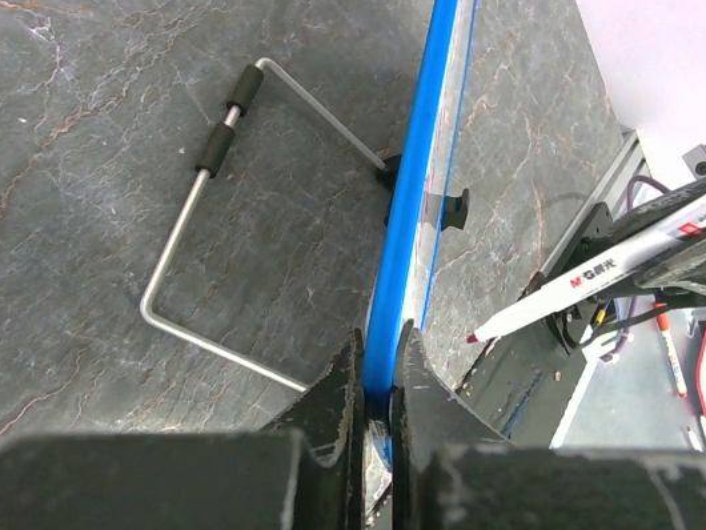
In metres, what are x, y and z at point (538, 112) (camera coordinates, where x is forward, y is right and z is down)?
(0.513, 0.186, -0.153)

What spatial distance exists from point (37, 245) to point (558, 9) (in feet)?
1.949

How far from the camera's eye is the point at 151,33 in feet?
0.819

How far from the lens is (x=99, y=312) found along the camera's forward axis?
216 mm

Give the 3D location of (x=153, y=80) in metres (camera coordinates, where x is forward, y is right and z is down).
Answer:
(0.247, -0.091, -0.085)

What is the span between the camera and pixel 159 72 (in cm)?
24.9

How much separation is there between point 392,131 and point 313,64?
0.230 ft

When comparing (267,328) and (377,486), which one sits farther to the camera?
(377,486)

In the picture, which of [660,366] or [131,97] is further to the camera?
[660,366]

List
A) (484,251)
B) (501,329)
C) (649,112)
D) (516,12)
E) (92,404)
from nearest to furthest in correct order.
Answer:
(501,329), (92,404), (484,251), (516,12), (649,112)

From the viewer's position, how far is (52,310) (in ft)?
0.673

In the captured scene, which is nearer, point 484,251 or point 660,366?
point 484,251

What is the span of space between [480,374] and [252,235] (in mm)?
207

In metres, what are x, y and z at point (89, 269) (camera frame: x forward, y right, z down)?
(0.216, -0.106, 0.002)

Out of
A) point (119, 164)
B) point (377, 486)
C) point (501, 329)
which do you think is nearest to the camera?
point (501, 329)

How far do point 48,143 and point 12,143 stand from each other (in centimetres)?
1.2

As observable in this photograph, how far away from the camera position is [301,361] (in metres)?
0.278

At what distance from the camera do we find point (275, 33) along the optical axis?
0.300 m

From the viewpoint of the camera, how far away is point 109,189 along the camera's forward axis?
0.227 metres

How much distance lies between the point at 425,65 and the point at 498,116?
1.183 ft

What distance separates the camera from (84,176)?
0.221m

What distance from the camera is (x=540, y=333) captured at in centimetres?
44.5

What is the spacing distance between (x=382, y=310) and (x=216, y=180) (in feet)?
0.598
